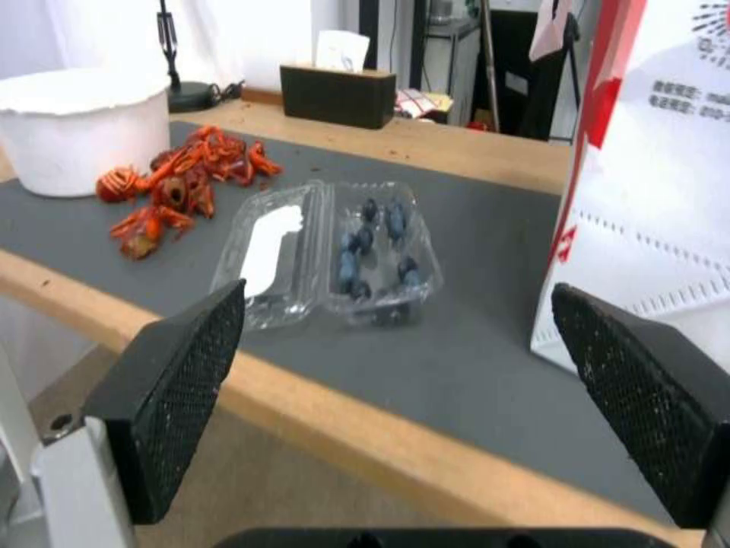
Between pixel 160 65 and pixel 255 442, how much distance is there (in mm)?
868

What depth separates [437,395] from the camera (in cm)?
27.3

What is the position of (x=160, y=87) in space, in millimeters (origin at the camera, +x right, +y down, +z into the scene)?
(-292, -202, 516)

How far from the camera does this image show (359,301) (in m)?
0.30

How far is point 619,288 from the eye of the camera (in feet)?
0.80

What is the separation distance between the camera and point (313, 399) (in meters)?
0.27

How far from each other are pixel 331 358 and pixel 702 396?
0.806 feet

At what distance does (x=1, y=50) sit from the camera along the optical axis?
40.33 inches

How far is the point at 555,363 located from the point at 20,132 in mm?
597

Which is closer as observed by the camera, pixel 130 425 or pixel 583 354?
pixel 130 425

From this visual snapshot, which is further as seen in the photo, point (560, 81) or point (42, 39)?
point (560, 81)

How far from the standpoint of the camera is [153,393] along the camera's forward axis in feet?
0.24

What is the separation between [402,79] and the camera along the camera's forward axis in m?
1.39

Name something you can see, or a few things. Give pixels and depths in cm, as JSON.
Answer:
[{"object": "takeout container", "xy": [378, 243], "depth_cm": 42.5}, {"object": "takeout bag", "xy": [654, 183], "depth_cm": 21.6}]

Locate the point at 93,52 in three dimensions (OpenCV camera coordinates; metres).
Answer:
(-0.821, -0.505, 1.090)

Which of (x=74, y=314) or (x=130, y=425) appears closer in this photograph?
(x=130, y=425)

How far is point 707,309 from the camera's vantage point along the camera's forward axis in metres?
0.22

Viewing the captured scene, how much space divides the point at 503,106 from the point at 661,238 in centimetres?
247.1
